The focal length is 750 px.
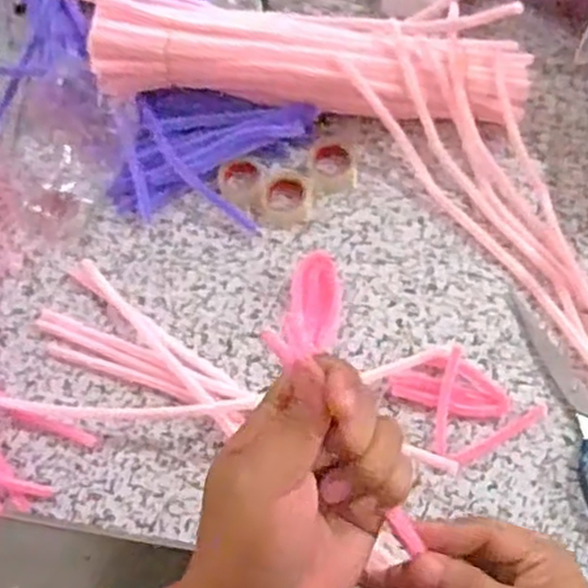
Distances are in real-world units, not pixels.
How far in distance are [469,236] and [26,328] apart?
307mm

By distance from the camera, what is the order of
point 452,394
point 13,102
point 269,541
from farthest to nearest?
1. point 13,102
2. point 452,394
3. point 269,541

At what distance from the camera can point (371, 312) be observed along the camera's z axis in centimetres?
50.2

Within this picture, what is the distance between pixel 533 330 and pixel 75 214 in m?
0.323

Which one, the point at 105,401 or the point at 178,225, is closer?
the point at 105,401

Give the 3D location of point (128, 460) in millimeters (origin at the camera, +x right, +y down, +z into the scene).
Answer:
(-104, 105, 469)

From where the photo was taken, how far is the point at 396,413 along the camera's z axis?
46.7 centimetres

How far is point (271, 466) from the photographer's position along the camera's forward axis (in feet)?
0.979

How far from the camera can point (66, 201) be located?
0.542 metres

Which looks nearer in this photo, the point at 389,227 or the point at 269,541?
the point at 269,541

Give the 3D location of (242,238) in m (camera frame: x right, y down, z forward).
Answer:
(-0.035, -0.036, 0.536)

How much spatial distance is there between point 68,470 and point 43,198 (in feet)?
0.646

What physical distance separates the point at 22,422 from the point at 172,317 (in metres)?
0.116

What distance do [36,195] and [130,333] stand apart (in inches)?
5.09

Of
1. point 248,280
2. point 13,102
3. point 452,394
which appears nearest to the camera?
point 452,394

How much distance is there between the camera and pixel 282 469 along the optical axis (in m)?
0.299

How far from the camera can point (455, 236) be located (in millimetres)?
524

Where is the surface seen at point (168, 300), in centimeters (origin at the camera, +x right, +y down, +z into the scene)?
(-8.4, 0.6, 51.7)

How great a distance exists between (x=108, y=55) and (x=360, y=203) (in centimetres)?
19.3

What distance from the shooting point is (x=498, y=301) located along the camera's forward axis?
49.8 cm

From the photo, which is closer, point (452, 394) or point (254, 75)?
point (452, 394)

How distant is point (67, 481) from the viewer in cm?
46.7

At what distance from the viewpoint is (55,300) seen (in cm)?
52.6
